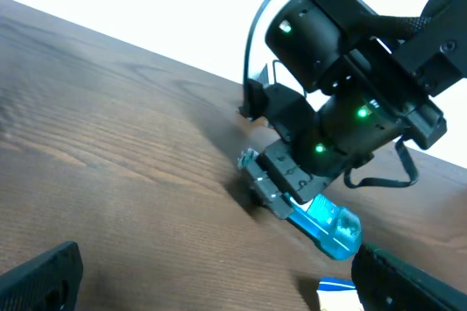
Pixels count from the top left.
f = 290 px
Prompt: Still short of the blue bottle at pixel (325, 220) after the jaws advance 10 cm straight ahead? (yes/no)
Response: Yes.

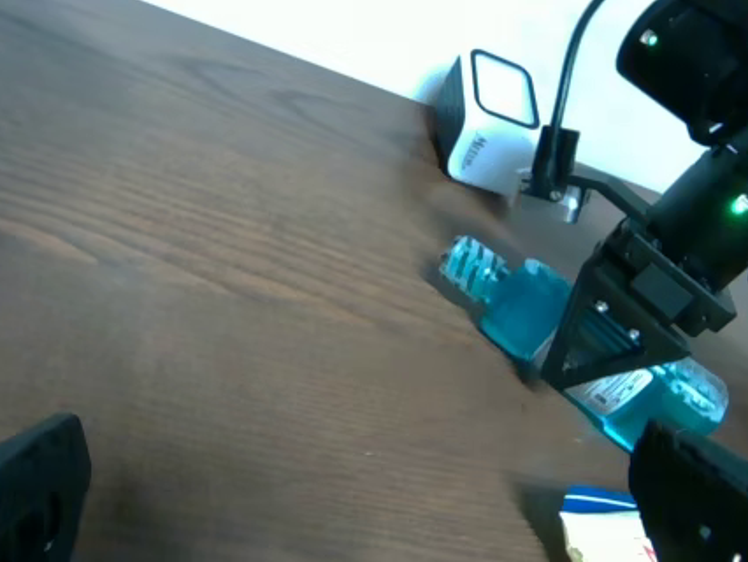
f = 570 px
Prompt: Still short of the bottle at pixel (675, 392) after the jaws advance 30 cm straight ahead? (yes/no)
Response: No.

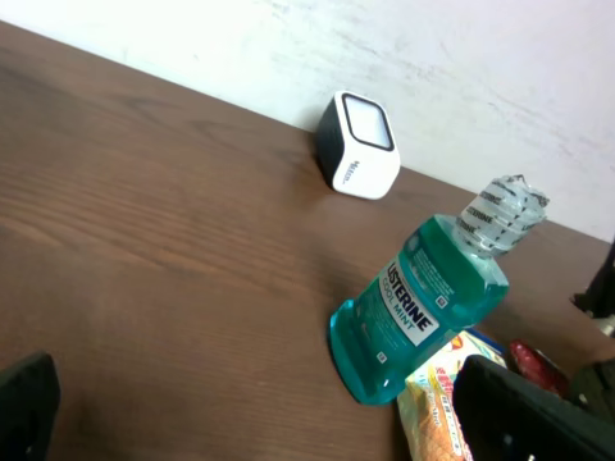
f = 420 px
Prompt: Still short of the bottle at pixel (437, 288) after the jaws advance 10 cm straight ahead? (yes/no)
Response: Yes.

